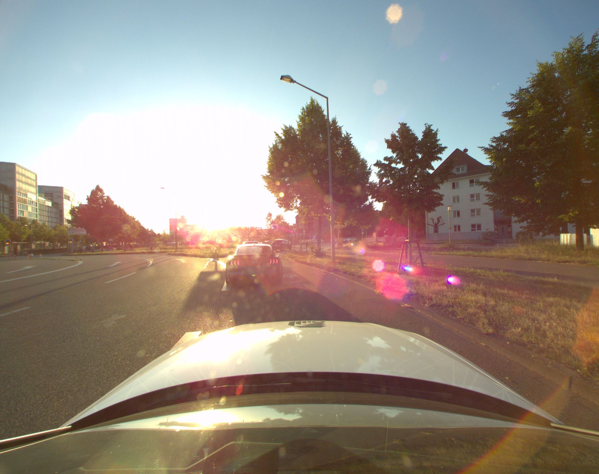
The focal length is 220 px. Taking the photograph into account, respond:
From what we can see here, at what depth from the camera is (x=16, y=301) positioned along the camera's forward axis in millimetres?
5830

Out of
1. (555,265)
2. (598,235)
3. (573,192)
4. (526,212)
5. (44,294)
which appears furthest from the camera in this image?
(598,235)

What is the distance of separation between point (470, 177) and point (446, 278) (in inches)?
1744

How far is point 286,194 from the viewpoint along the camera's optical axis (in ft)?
53.8

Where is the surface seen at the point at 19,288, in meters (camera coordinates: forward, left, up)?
(7.59, 9.64, -1.77)

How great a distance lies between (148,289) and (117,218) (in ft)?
192

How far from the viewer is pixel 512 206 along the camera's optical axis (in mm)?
11788

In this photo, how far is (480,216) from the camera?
1574 inches

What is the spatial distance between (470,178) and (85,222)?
76567 mm

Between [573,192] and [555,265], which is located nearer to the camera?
[555,265]

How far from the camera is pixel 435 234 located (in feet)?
137

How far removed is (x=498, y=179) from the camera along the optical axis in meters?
11.2

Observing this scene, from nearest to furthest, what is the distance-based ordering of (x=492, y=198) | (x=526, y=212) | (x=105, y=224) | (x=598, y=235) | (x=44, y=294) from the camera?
(x=44, y=294)
(x=526, y=212)
(x=492, y=198)
(x=598, y=235)
(x=105, y=224)

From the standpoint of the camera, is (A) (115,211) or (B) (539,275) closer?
(B) (539,275)

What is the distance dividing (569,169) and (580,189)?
134 cm

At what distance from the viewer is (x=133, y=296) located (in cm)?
622

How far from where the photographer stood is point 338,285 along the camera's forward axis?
715 cm

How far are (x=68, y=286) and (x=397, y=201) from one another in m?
12.1

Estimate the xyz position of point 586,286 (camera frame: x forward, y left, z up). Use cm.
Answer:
(549, -692, -123)

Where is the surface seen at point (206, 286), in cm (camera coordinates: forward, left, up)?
(743, 322, -165)

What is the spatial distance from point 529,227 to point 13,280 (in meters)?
25.3

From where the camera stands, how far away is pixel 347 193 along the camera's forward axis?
15397 millimetres

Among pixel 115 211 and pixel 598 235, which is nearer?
pixel 598 235
